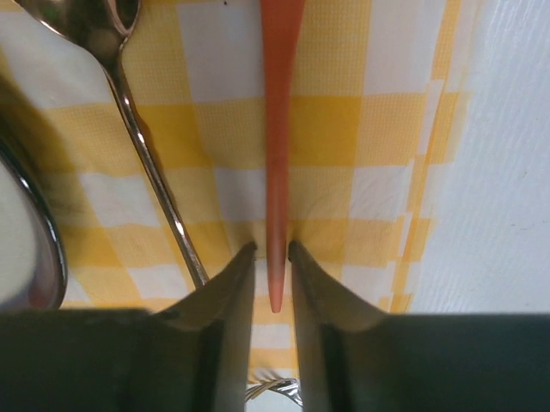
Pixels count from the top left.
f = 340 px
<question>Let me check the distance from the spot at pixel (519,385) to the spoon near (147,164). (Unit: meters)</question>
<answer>0.114 m</answer>
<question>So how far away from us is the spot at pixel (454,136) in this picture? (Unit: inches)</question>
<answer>4.4 in</answer>
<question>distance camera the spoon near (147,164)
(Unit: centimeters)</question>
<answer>11.7 cm</answer>
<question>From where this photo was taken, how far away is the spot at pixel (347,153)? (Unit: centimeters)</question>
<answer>11.4 cm</answer>
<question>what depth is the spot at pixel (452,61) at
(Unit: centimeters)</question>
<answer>9.5 cm</answer>
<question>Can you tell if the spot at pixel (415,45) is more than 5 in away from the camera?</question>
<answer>No</answer>
